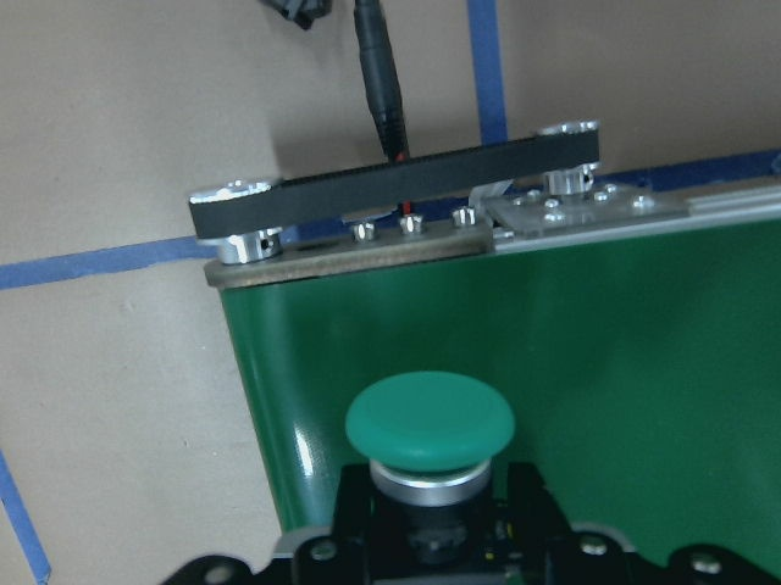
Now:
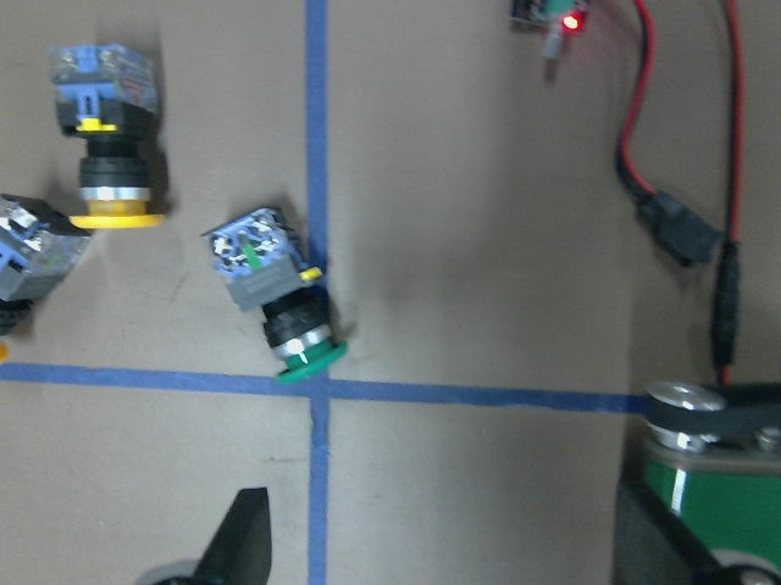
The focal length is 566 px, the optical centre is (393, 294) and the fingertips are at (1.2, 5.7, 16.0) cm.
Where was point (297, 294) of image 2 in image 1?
out of view
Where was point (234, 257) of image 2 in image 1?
out of view
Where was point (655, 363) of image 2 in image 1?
[313, 167]
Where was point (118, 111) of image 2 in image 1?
out of view
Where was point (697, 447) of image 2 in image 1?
[260, 254]
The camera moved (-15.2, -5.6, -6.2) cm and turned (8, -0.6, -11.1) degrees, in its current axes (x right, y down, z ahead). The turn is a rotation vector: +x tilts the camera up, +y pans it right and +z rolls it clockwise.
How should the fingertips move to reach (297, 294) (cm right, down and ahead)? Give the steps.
In image 1: out of view, so can't triangulate
Depth by eye: about 25.8 cm
Right of the camera = (x - centre x) * depth / focal length = (297 - 393) * 25.8 / 566 = -4.4 cm
Down from the camera = (y - centre y) * depth / focal length = (294 - 294) * 25.8 / 566 = 0.0 cm
From the fingertips = (right, down, depth) - fingertips = (-4.4, 0.0, 25.8) - (1.2, 5.7, 16.0) = (-5.6, -5.7, 9.8) cm
If I closed now, would that point be between the fingertips? no
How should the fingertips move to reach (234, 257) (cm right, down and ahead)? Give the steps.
In image 1: out of view, so can't triangulate
Depth by eye: about 25.3 cm
Right of the camera = (x - centre x) * depth / focal length = (234 - 393) * 25.3 / 566 = -7.1 cm
Down from the camera = (y - centre y) * depth / focal length = (257 - 294) * 25.3 / 566 = -1.7 cm
From the fingertips = (right, down, depth) - fingertips = (-7.1, -1.7, 25.3) - (1.2, 5.7, 16.0) = (-8.3, -7.4, 9.3) cm
If I closed now, would that point be between the fingertips? no
